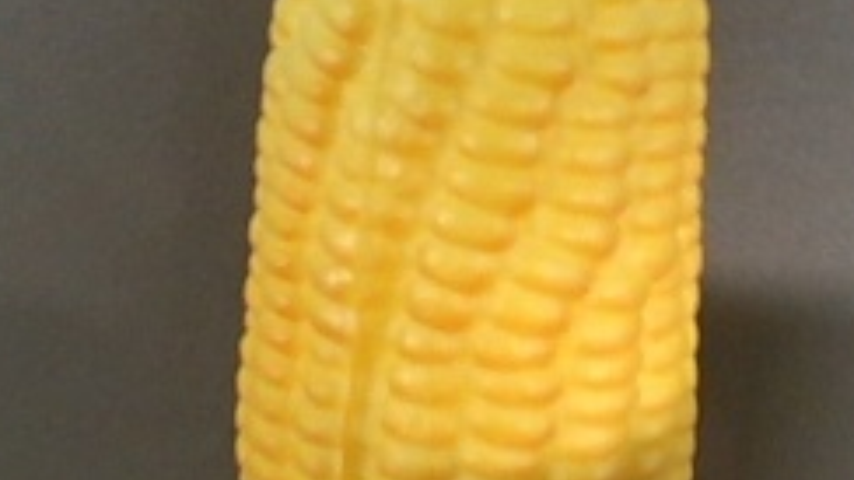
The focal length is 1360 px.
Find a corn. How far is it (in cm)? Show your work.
Location: (474, 180)
Edge pixels: (256, 181), (700, 195)
Size in pixels = sqrt((700 - 256)**2 + (195 - 181)**2) = 444 px
True size ~ 4.0 cm
Distance from the camera = focal length * true size / size in pixels = 1360 * 4.0 / 444 = 12.3 cm
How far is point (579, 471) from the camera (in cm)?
12.0
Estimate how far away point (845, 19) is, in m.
0.148
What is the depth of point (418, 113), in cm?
11.2
